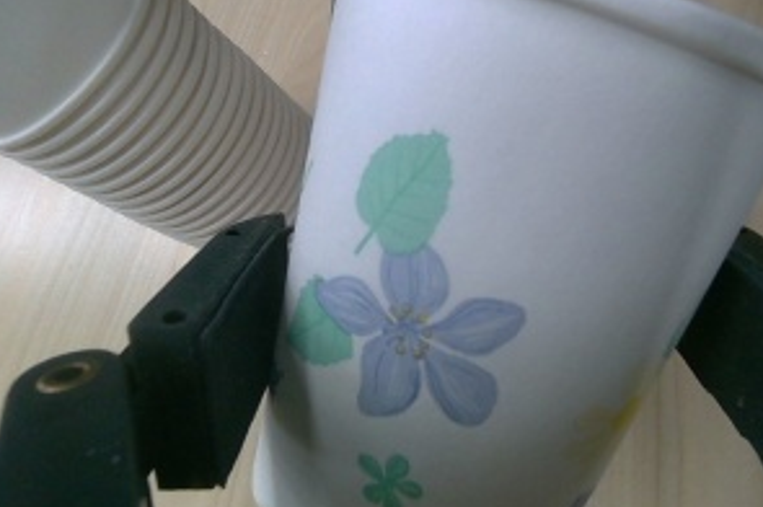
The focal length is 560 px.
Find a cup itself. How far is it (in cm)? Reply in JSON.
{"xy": [559, 112], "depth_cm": 5.4}
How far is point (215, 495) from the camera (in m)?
0.194
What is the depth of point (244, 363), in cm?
7.4
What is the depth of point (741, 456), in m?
0.138
